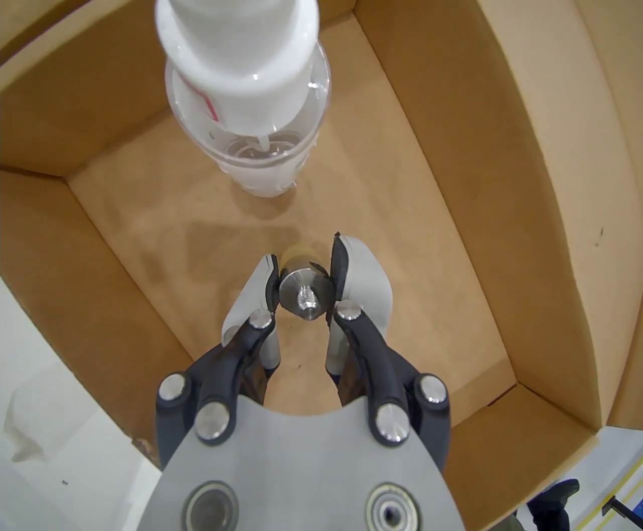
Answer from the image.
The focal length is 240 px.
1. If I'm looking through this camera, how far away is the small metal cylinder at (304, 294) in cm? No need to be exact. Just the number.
10
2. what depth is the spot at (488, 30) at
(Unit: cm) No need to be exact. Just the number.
9
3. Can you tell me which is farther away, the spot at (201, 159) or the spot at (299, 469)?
spot at (201, 159)
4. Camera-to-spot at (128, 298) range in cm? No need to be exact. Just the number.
14
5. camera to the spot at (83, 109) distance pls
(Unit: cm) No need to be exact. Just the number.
10
